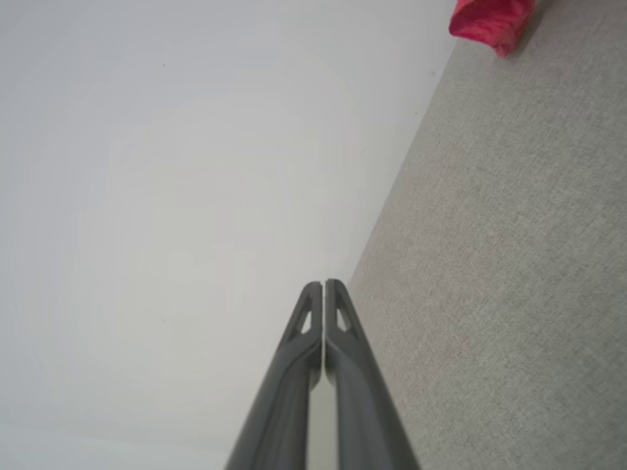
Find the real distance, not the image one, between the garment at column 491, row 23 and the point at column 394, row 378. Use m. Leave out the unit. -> 0.282
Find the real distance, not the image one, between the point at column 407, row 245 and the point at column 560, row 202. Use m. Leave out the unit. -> 0.159
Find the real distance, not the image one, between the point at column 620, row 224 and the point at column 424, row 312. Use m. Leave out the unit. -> 0.147
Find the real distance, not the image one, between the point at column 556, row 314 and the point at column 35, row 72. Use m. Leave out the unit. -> 0.638
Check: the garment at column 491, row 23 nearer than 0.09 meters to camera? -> no
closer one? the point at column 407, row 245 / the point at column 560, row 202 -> point at column 560, row 202
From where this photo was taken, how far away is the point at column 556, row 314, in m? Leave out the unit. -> 0.155
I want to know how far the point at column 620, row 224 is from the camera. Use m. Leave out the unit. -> 0.137
